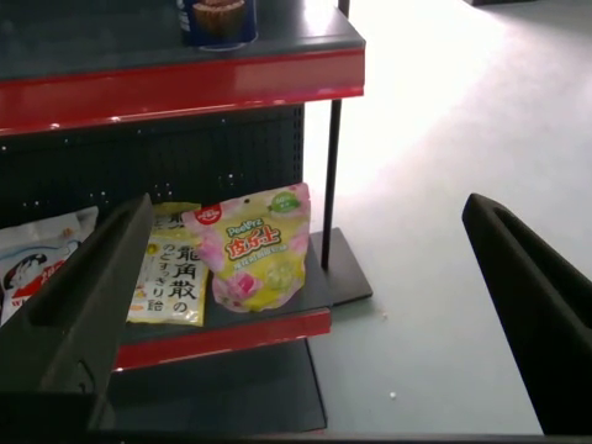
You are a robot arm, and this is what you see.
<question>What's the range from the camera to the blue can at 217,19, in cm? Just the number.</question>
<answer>32.0</answer>
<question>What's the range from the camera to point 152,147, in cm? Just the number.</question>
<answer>74.8</answer>
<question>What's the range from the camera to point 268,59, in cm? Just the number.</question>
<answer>33.8</answer>
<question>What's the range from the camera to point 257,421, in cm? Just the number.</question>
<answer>98.2</answer>
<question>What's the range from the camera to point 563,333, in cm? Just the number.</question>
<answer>8.4</answer>
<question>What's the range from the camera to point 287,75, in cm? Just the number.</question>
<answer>34.7</answer>
